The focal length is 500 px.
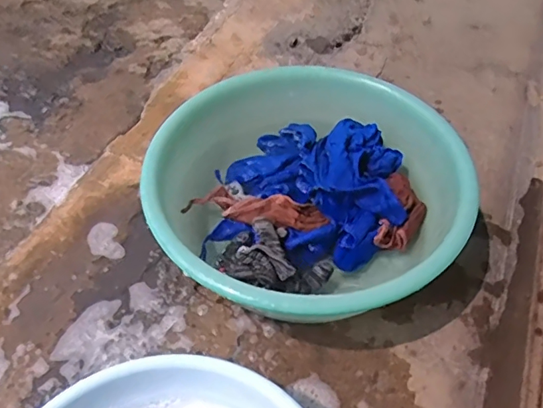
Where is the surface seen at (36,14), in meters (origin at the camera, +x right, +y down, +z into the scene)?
(-0.473, -0.381, 1.012)

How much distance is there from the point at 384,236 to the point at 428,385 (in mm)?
160

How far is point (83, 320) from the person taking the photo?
1.862 feet

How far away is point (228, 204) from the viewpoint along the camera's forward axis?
0.599 m

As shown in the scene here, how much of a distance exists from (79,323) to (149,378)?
0.177 metres

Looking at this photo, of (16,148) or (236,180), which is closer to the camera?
(236,180)

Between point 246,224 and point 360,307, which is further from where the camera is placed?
point 246,224

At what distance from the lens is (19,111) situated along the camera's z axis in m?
0.823

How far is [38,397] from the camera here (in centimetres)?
51.3

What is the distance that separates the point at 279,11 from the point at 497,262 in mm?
632

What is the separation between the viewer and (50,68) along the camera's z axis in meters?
0.900

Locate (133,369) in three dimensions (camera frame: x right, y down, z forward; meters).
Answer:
(-0.116, 0.139, 0.423)

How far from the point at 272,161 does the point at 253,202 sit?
0.086 m

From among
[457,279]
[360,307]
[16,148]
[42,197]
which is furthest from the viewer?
[16,148]

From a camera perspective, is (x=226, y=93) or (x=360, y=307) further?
(x=226, y=93)

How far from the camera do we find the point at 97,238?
0.635 metres

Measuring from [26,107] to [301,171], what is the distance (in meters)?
0.499

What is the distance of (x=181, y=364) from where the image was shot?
42.5 cm

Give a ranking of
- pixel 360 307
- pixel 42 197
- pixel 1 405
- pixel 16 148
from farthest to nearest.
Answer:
pixel 16 148 > pixel 42 197 > pixel 1 405 > pixel 360 307

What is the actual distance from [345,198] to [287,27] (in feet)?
1.568

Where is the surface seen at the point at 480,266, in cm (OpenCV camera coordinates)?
(25.6, 7.7, 61.6)

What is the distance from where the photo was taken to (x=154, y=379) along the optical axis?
1.412 feet

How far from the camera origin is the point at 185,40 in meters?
0.928
